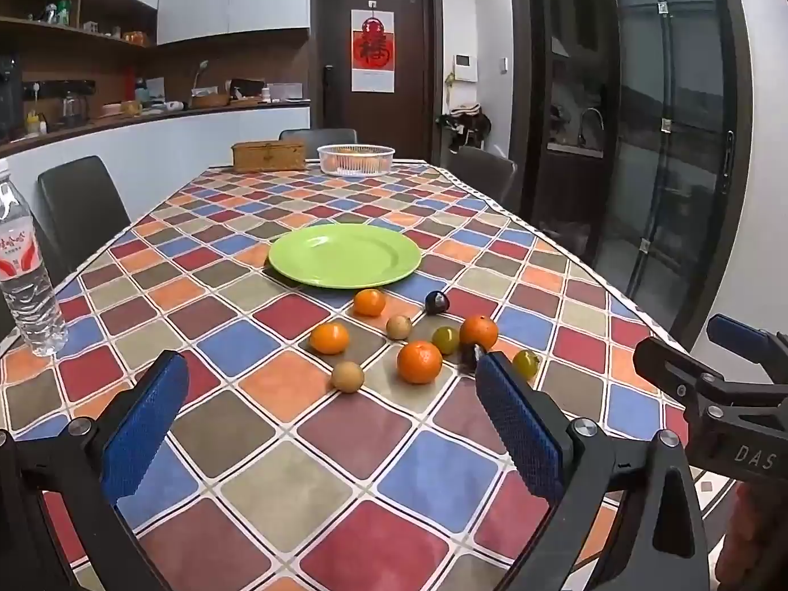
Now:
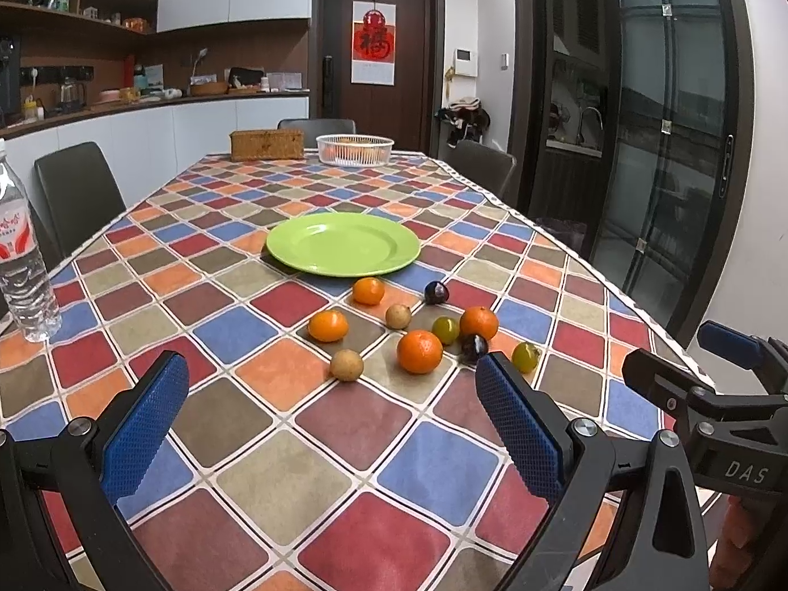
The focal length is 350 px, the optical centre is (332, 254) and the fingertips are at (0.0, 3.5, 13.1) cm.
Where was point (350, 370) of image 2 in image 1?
[351, 382]
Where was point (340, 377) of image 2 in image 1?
[342, 388]
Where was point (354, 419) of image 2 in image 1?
[355, 429]
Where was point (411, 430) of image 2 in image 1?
[411, 439]
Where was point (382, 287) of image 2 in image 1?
[383, 298]
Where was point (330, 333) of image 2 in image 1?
[331, 344]
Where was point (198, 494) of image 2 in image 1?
[203, 503]
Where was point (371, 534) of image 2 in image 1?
[371, 541]
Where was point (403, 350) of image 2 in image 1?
[404, 361]
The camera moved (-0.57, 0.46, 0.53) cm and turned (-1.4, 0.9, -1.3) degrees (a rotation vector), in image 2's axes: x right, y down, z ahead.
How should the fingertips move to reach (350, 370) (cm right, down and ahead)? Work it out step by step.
Same point in image 1: (351, 382)
Lens distortion: small
Without the rotation = (351, 382) rotated by (1.4, -0.9, 1.3) degrees = (343, 373)
Disparity in x = 343 - 350 = -7 px, too small to triangulate
Depth ≈ 27.2 cm
Right of the camera ≈ 1.5 cm
Down from the camera ≈ 9.4 cm
Offset = (right, down, depth) - fingertips = (1.5, 9.4, 27.2) - (0.0, 3.5, 13.1) = (1.5, 5.9, 14.1) cm
Between the fingers? no
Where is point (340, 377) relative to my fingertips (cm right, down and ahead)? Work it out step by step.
Same point in image 1: (342, 388)
Lens distortion: small
Without the rotation = (342, 388) rotated by (1.4, -0.9, 1.3) degrees = (334, 378)
Disparity in x = 334 - 340 = -6 px, too small to triangulate
Depth ≈ 27.4 cm
Right of the camera ≈ 0.7 cm
Down from the camera ≈ 10.0 cm
Offset = (right, down, depth) - fingertips = (0.7, 10.0, 27.4) - (0.0, 3.5, 13.1) = (0.7, 6.5, 14.3) cm
Between the fingers? no
